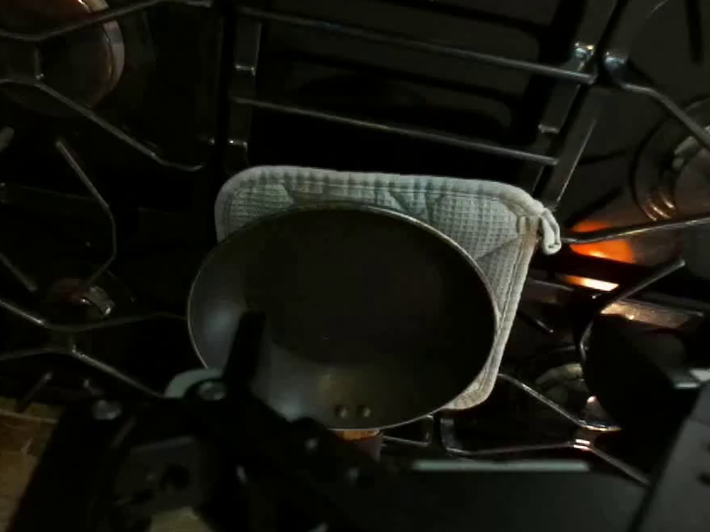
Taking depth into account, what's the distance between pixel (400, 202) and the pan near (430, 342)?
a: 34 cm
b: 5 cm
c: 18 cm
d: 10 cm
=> d: 10 cm
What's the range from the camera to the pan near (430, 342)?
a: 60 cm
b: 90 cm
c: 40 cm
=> c: 40 cm
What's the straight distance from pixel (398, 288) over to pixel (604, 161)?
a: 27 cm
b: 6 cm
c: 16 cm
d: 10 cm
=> c: 16 cm
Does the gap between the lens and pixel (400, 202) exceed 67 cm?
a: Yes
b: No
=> b: No
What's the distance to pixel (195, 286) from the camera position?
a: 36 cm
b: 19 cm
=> a: 36 cm
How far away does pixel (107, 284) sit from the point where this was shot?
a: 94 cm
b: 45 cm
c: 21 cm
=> b: 45 cm
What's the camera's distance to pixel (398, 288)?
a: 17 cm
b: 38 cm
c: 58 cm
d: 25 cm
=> b: 38 cm
